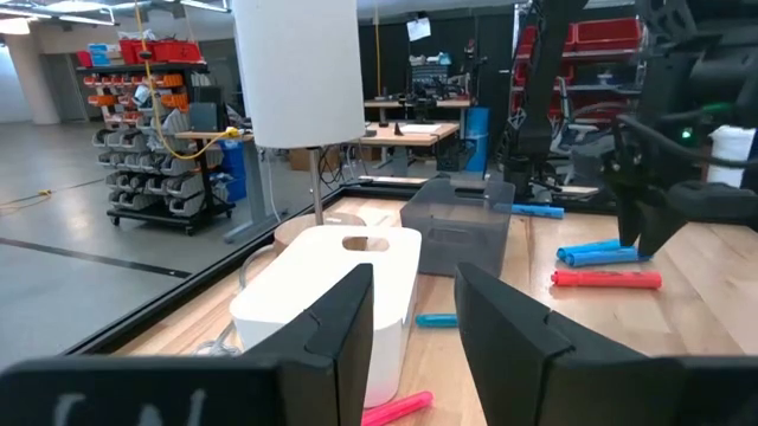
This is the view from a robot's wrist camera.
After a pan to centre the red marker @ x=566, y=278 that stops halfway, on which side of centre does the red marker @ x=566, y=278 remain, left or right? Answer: Right
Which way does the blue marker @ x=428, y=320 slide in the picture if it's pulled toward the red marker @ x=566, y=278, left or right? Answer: Right
